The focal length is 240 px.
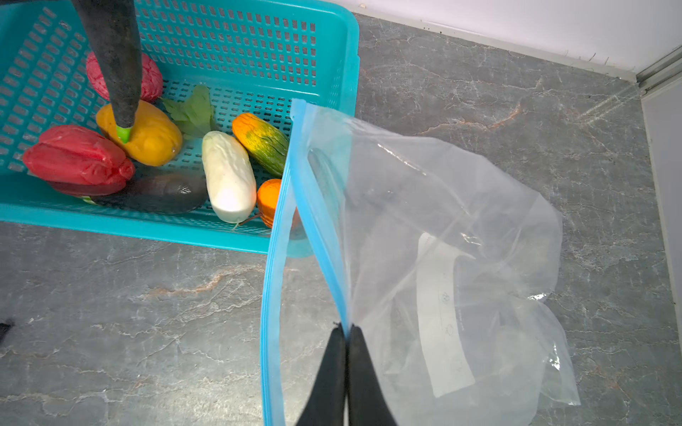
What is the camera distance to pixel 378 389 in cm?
6.4

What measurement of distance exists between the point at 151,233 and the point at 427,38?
1.517 ft

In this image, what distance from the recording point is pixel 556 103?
0.392 meters

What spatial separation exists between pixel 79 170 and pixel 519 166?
542 mm

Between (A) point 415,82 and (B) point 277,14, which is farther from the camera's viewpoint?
(A) point 415,82

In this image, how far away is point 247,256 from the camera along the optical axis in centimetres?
29.4

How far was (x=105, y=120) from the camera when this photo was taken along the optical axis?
0.268 m

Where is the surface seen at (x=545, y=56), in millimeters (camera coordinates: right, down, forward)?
(362, -250, 430)

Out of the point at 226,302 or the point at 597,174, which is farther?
the point at 597,174

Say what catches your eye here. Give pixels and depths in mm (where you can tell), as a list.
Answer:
- teal basket (147, 233): 191 mm
- desk (129, 332): 265 mm
- zip-top bag (461, 221)
- food (147, 140): 276 mm
- zipper (271, 295)

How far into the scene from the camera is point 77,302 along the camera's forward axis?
268 mm

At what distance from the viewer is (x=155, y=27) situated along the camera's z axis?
29.5 centimetres

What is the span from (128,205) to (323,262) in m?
0.296

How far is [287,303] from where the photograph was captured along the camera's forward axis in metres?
0.285

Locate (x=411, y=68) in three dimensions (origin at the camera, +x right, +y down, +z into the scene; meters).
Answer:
(0.107, -0.206, 0.386)

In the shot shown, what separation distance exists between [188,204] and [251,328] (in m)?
0.153

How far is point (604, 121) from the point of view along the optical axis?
0.391 metres

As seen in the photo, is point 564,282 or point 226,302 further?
point 564,282
